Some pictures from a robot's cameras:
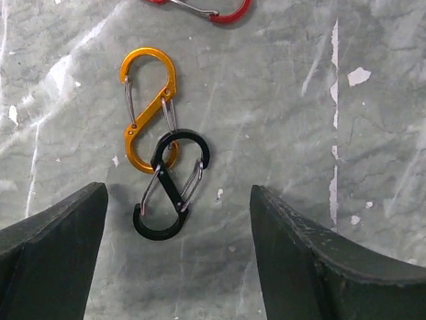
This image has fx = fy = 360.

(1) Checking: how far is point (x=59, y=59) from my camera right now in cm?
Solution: 14.5 cm
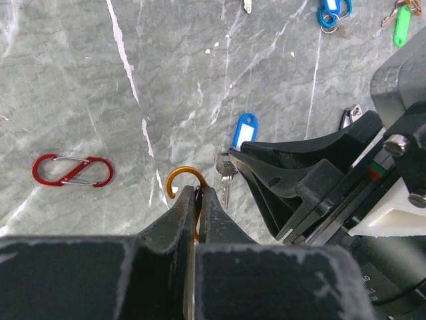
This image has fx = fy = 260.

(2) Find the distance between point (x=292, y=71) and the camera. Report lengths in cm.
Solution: 26.1 cm
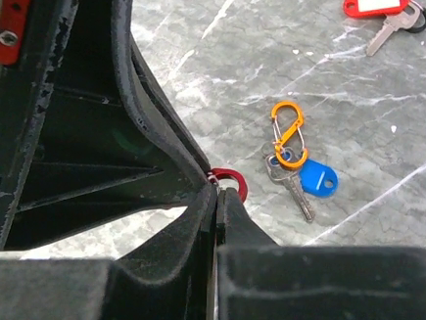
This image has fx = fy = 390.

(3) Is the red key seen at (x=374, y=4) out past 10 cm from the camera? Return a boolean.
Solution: True
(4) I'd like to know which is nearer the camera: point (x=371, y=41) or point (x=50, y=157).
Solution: Point (x=50, y=157)
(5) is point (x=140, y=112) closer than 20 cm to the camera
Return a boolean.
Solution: True
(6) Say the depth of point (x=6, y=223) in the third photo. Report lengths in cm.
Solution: 10.0 cm
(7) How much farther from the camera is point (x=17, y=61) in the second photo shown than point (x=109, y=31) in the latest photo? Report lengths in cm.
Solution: 9.5 cm
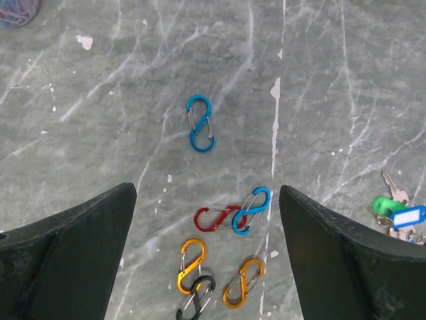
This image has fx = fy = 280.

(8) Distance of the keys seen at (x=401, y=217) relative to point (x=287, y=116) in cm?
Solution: 17.3 cm
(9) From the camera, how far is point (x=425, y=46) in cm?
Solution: 32.2 cm
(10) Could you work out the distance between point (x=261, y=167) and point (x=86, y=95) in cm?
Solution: 17.0 cm
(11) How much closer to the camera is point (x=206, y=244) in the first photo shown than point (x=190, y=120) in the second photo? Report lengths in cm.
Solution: 6.0 cm
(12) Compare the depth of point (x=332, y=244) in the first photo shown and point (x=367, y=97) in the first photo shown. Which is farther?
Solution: Point (x=367, y=97) in the first photo shown
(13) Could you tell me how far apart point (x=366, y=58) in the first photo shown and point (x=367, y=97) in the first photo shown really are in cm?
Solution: 1.6 cm
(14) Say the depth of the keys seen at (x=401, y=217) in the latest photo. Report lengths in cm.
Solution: 30.0 cm
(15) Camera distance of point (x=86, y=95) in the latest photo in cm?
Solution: 23.2 cm
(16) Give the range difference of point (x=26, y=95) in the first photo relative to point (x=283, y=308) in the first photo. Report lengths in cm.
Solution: 4.3 cm
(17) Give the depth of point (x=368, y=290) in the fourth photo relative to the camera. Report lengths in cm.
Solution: 7.0 cm
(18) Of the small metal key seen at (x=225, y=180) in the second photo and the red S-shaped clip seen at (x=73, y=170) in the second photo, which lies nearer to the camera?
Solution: The red S-shaped clip
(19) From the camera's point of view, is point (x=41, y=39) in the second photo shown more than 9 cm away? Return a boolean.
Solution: True
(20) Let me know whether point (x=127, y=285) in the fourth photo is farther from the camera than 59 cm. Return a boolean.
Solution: False
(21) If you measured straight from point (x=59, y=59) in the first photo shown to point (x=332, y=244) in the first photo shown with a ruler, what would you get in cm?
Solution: 12.4 cm
